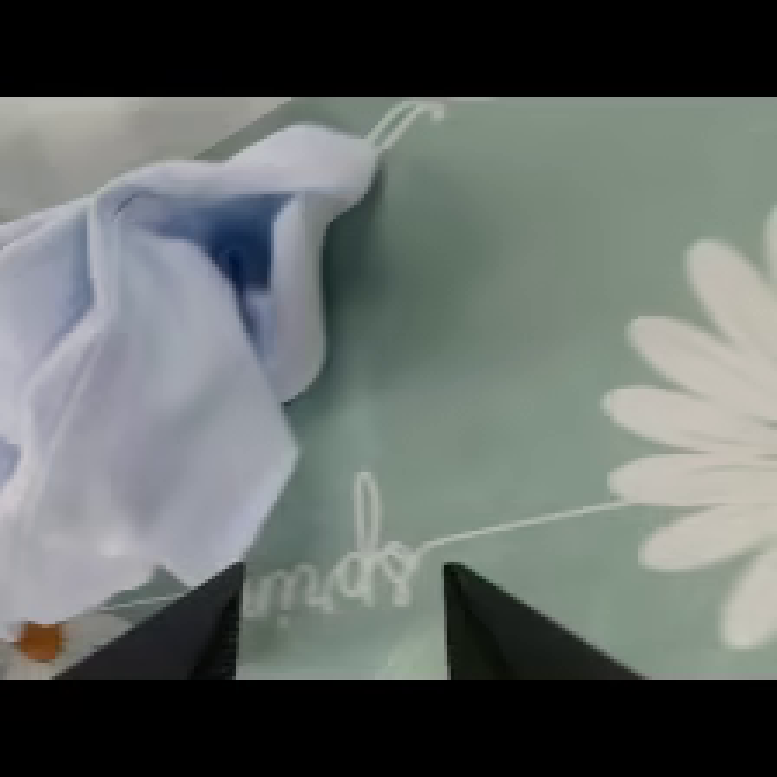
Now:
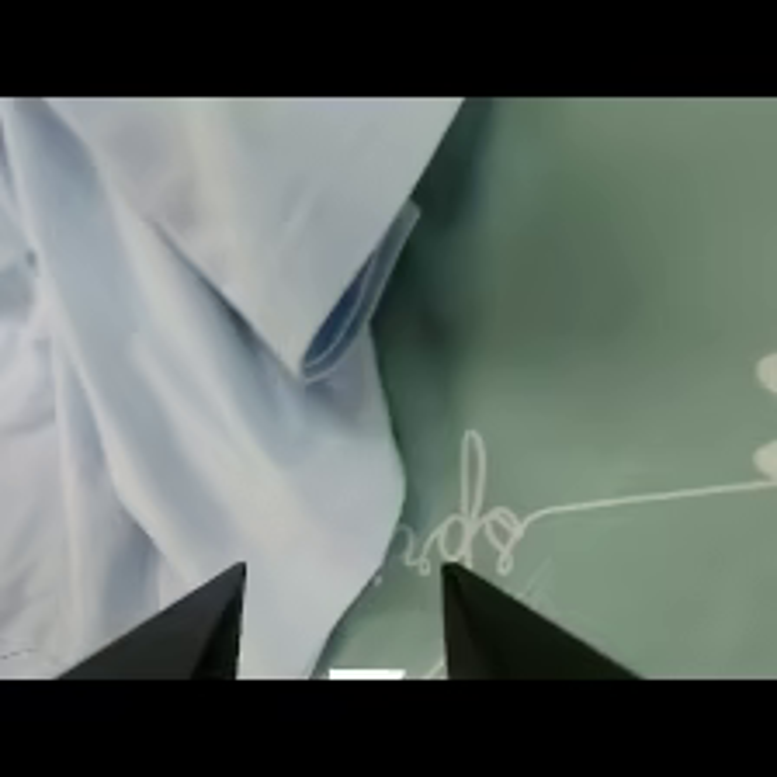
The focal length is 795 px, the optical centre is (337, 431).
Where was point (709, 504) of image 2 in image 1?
[570, 524]
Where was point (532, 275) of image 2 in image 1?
[410, 332]
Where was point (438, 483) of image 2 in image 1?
[337, 524]
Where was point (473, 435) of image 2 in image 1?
[366, 476]
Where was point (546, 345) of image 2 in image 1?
[426, 392]
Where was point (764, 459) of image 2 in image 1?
[611, 482]
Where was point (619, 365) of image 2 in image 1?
[488, 408]
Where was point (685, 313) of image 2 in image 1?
[538, 361]
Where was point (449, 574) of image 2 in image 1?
on the gripper
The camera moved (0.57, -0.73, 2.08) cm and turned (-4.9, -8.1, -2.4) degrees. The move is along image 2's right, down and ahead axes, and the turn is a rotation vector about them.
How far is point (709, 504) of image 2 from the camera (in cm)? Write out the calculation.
In image 1: (570, 524)
Lens distortion: small
Without the rotation = (570, 524) rotated by (4.9, 8.1, 2.4) degrees = (693, 471)
Disparity in y = 471 - 504 = -33 px
Pixels from centre = 471 - 431 = 40 px
Depth = (focal length * move down - pixels from centre * move ahead) / disparity = (795 * (-0.73) - 40 * 2.08) / (-33) = (-580.35 - 83.2) / (-33) = -663.55 / (-33) = 20.1 cm
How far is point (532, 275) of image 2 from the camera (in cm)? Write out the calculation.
In image 1: (410, 332)
Lens distortion: small
Without the rotation = (410, 332) rotated by (4.9, 8.1, 2.4) degrees = (533, 264)
Disparity in y = 264 - 275 = -11 px
Pixels from centre = 264 - 431 = -167 px
Depth = (focal length * move down - pixels from centre * move ahead) / disparity = (795 * (-0.73) - (-167) * 2.08) / (-11) = (-580.35 - (-347.36)) / (-11) = -232.99 / (-11) = 21.2 cm
